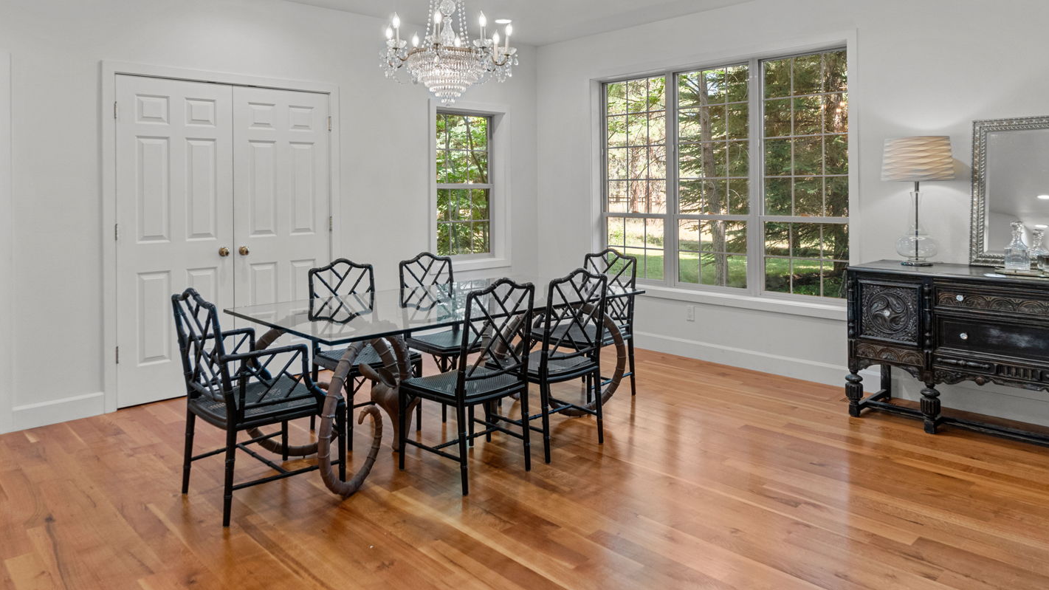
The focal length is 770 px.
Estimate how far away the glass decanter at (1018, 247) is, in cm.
405.1
